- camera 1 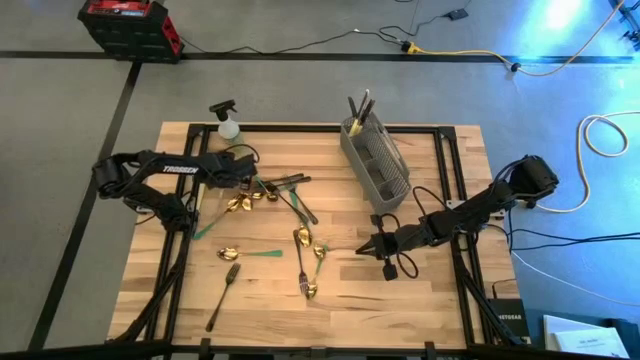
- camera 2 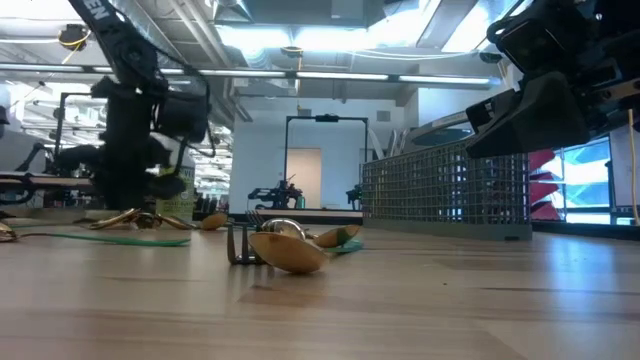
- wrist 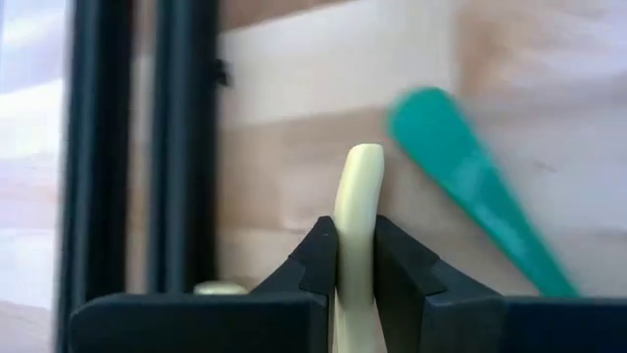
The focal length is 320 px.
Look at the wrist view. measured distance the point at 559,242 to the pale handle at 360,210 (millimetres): 57
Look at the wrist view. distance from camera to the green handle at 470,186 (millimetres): 95
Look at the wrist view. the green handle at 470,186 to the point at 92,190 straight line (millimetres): 154
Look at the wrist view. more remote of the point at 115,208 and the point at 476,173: point at 115,208
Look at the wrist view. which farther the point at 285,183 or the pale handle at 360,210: point at 285,183
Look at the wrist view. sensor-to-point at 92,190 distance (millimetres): 141
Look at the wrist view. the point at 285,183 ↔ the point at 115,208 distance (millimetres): 86
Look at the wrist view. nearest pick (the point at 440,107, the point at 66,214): point at 440,107
